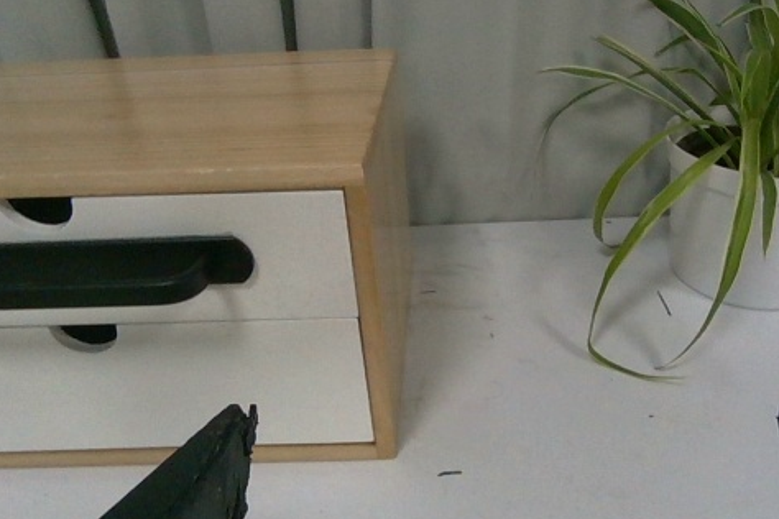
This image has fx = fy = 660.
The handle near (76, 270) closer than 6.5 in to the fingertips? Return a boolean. False
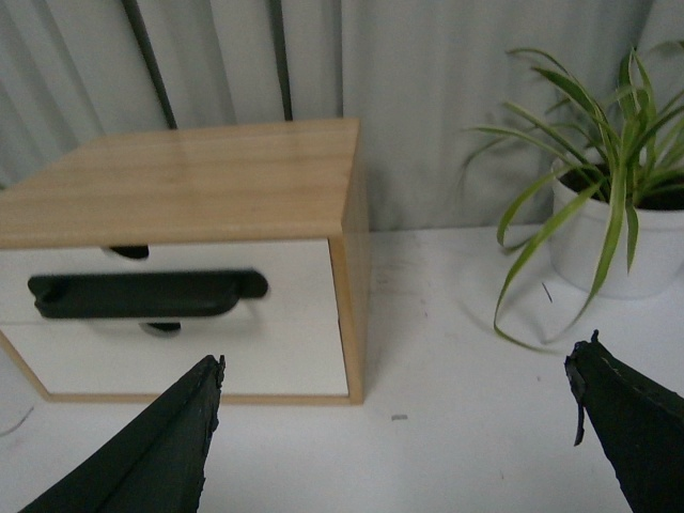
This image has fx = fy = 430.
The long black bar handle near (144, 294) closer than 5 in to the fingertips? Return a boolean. False
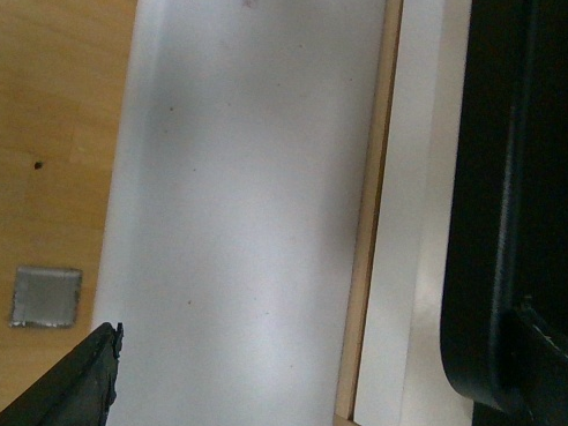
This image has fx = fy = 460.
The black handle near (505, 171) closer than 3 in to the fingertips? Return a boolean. True
